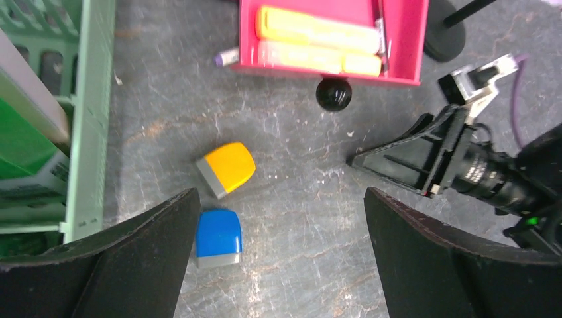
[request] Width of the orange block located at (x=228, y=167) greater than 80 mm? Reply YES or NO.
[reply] NO
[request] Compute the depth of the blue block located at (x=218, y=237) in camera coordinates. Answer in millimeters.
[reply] 270 mm
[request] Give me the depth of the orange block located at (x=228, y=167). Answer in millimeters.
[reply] 283 mm
